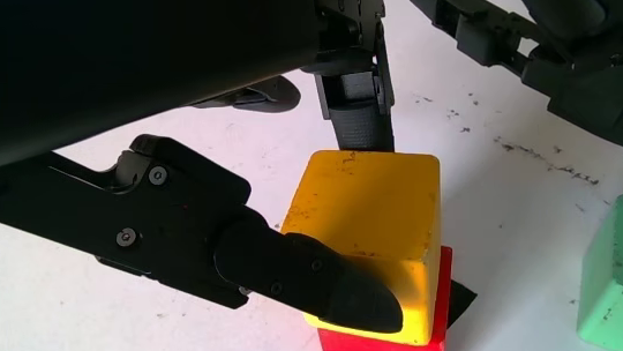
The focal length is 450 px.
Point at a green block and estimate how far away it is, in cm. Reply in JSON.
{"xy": [615, 288], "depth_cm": 16.9}
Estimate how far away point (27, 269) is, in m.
0.295
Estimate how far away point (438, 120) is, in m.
0.311
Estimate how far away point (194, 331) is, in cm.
24.0
